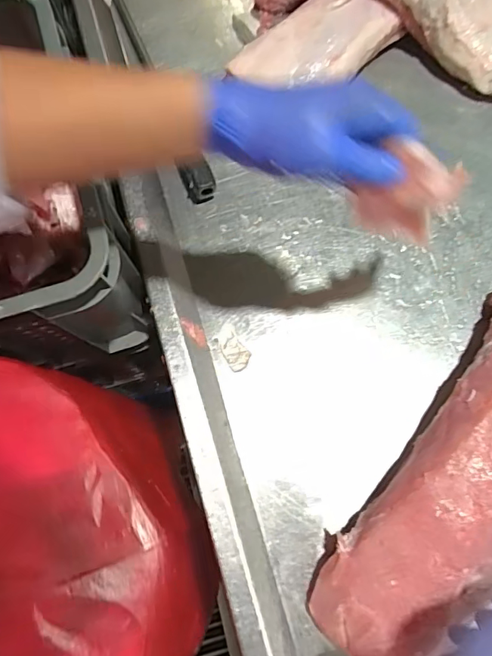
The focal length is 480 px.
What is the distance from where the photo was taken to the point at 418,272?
0.588 m

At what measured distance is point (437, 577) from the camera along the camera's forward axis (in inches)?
17.25

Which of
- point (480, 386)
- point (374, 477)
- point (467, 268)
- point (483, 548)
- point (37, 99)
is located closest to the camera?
point (37, 99)

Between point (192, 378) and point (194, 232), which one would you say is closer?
point (192, 378)

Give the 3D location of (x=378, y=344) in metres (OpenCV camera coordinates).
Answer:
(0.156, 0.019, 0.567)

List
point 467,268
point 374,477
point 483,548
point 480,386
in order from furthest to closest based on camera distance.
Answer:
1. point 467,268
2. point 374,477
3. point 480,386
4. point 483,548

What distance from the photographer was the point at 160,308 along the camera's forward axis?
549 mm

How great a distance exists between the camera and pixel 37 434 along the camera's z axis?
1.047 ft

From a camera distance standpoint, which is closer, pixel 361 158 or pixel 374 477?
pixel 361 158

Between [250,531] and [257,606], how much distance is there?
6.6cm

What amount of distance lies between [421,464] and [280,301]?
0.763 ft

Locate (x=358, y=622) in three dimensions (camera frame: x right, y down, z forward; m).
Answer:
(0.101, 0.265, 0.450)

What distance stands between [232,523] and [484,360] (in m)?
0.312

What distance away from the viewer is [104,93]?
28.8cm

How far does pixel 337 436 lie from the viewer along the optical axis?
0.550 meters

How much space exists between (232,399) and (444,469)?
8.94 inches

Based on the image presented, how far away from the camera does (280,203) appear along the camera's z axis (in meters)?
0.606

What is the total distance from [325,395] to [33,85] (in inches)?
16.64

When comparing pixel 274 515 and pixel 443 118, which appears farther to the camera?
pixel 443 118

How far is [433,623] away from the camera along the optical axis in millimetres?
436

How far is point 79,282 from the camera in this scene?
0.405 metres

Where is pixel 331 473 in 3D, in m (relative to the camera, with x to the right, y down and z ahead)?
(0.094, 0.159, 0.540)

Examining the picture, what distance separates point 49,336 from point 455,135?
22.72 inches
